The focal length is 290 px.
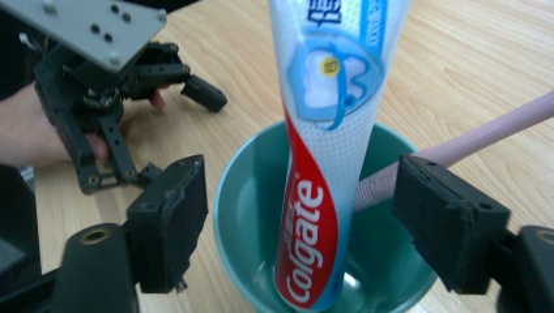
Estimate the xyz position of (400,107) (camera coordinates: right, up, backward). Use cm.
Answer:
(11.2, 4.4, -25.6)

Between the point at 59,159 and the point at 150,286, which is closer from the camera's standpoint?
the point at 150,286

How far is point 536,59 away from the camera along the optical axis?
0.883ft

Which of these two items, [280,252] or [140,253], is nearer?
[140,253]

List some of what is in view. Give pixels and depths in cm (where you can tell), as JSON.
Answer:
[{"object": "toothpaste tube", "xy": [327, 157], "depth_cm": 9.4}, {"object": "leaning pink toothbrush", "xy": [471, 137]}]

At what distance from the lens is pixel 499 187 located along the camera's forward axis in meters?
0.203

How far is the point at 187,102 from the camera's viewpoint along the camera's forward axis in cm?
29.7

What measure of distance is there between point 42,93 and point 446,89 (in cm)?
32.1

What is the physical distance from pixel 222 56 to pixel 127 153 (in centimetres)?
18.4

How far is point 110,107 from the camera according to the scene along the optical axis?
0.200 meters

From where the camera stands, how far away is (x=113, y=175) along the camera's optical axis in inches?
7.66

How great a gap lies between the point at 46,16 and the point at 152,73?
0.090m

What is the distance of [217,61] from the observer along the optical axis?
331 mm

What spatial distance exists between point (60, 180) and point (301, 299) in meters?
0.251

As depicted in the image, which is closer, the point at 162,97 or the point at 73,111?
the point at 73,111

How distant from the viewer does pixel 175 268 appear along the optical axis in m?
0.072

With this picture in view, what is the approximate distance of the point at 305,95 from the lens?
8.9 centimetres

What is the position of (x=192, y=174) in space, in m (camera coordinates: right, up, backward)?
(-0.025, -0.005, -0.084)
